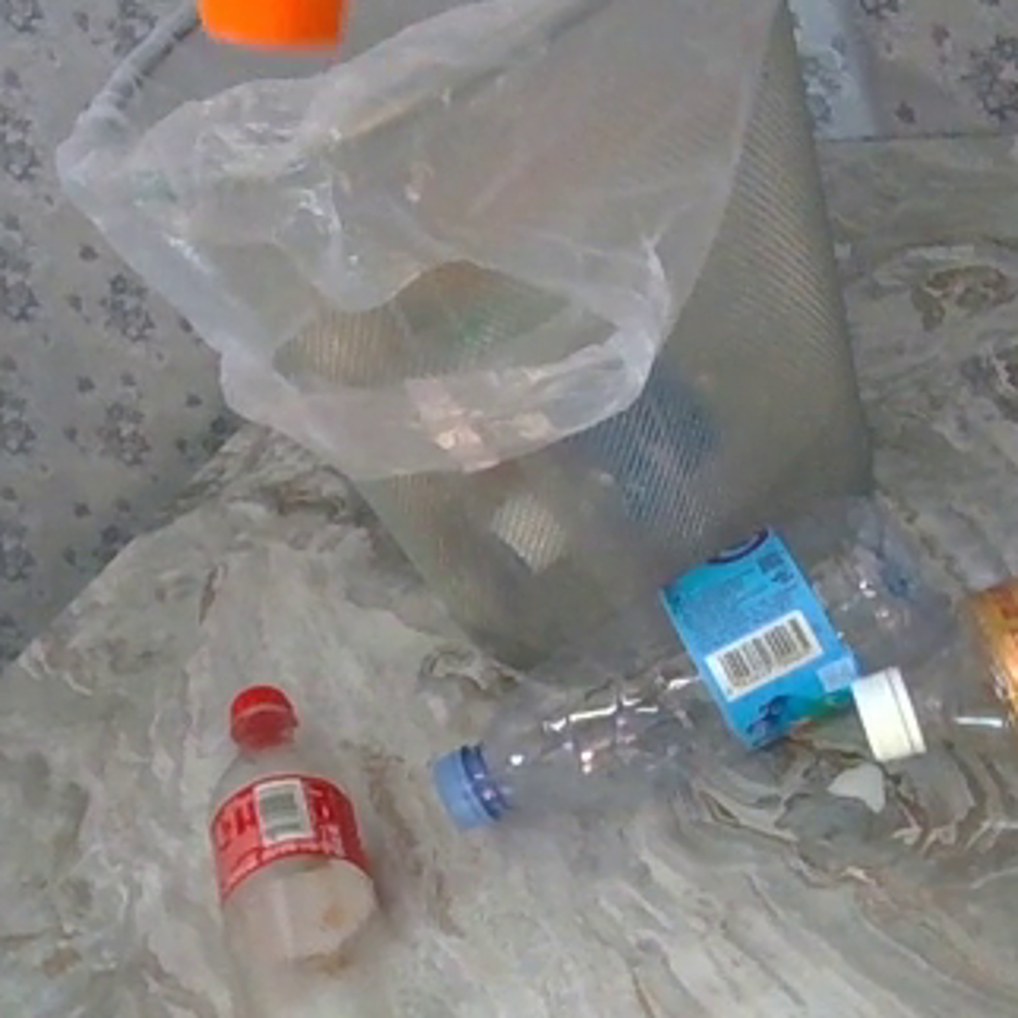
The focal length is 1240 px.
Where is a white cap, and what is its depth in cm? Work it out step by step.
Position in the image: (893, 709)
Edges: (874, 676), (901, 757)
Size in the image = sqrt((901 - 874)^2 + (757 - 676)^2) = 85 px
Real size: about 2.9 cm
Distance = focal length * real size / size in the image = 1240 * 2.9 / 85 = 42.3 cm
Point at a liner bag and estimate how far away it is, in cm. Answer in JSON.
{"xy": [418, 248], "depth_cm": 34.3}
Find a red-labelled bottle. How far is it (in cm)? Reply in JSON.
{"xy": [295, 864], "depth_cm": 48.1}
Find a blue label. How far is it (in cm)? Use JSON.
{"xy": [757, 630], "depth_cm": 43.6}
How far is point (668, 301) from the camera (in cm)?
38.7
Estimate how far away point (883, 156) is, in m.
0.71
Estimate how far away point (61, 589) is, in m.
0.87
